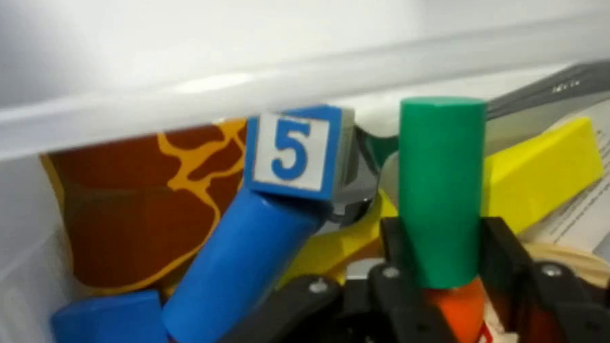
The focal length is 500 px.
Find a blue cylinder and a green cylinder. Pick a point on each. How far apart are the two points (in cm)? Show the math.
Blue cylinder: at (239, 268), depth: about 16.8 cm
Green cylinder: at (441, 166), depth: about 15.4 cm
Difference across the image: about 7.4 cm
Depth difference = 16.8 - 15.4 = 1.4 cm
Straight-line distance = sqrt(difference across the image^2 + depth difference^2) = sqrt(7.4^2 + 1.4^2) = 7.5 cm
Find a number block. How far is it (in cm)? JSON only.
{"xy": [291, 152], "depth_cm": 15.6}
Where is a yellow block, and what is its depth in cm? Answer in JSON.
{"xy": [543, 174], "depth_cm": 19.2}
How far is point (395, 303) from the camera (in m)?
0.11
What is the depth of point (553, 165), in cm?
19.3
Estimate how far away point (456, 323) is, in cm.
18.7
